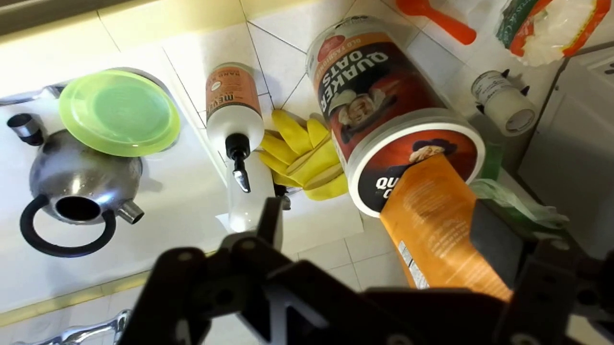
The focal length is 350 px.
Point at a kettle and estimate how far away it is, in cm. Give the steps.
Position in the image: (84, 180)
Opposite edges: (62, 257), (102, 152)
Span in pixels = sqrt((102 - 62)**2 + (257 - 152)**2) = 112 px
Actual span ~ 20.0 cm
Depth = focal length * actual span / span in pixels = 350 * 20.0 / 112 = 62.5 cm
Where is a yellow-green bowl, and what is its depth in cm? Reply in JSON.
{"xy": [118, 110], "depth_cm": 61.9}
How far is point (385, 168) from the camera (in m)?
0.328
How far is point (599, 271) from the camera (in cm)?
11.0
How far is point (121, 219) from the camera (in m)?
0.846
